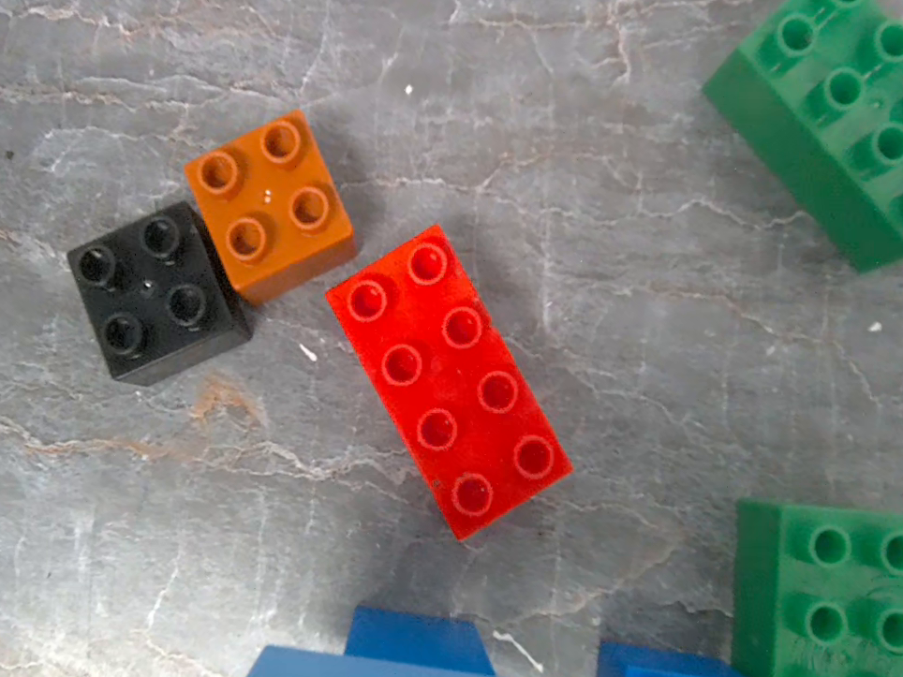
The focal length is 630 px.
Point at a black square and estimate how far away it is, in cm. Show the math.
Location: (162, 306)
Edge pixels: (92, 325), (220, 267)
Size in the image = sqrt((220 - 92)**2 + (325 - 267)**2) = 141 px
True size ~ 3.2 cm
Depth = focal length * true size / size in the image = 630 * 3.2 / 141 = 14.3 cm
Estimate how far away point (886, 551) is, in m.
0.146
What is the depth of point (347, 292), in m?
0.148
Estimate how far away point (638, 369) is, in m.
0.167
